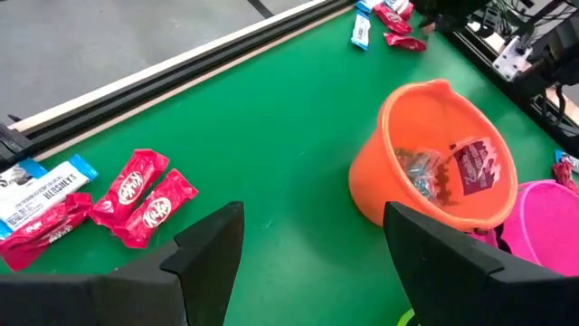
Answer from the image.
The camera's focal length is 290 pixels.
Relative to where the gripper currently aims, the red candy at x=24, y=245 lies 24.7 cm to the left and 9.9 cm down.
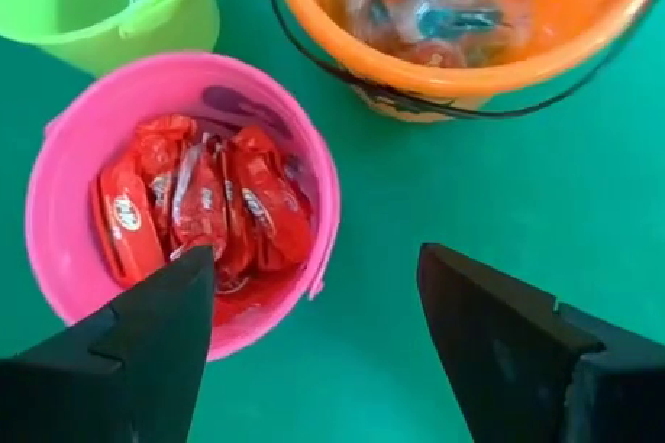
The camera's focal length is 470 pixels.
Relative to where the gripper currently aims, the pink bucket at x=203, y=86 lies 5.3 cm to the left and 1.7 cm up.
